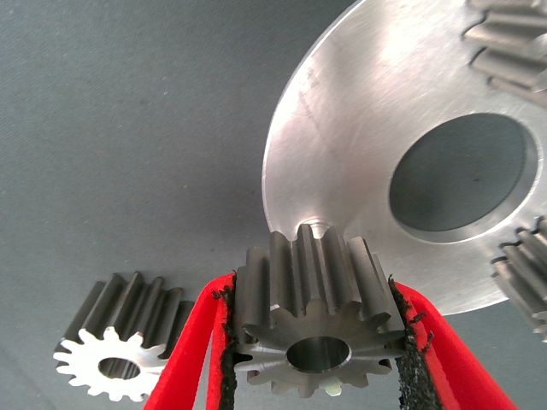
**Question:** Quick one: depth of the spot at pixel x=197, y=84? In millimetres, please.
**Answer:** 104

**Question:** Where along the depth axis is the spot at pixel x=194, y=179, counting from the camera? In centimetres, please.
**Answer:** 12.1

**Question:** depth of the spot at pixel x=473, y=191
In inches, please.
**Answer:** 4.9

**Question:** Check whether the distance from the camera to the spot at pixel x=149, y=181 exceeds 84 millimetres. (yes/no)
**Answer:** yes

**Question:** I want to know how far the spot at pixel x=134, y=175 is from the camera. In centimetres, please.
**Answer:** 12.0

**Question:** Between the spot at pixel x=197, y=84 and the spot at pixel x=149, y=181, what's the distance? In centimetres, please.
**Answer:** 4.1

